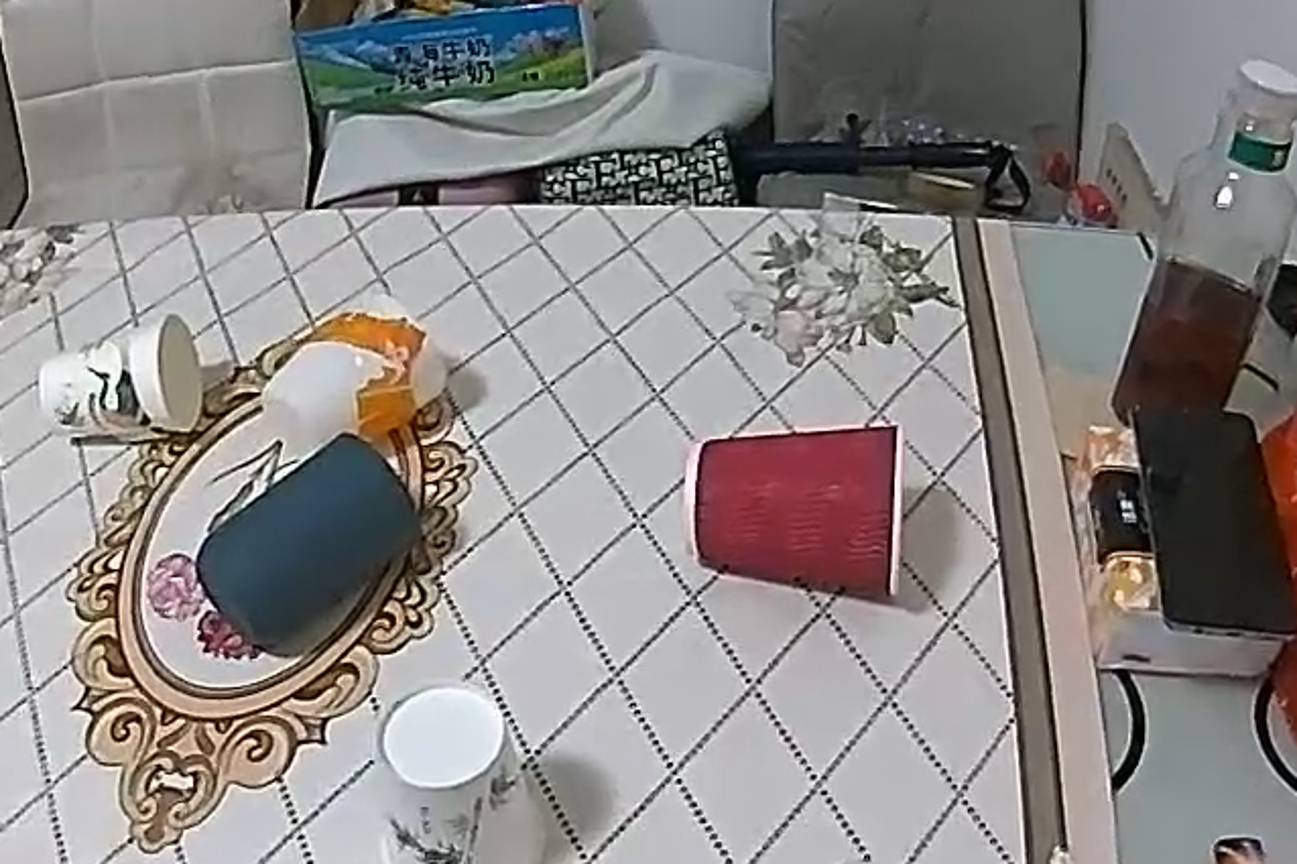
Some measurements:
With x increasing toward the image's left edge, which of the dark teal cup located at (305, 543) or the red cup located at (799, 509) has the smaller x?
the red cup
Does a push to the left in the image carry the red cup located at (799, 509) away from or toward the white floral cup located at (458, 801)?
toward
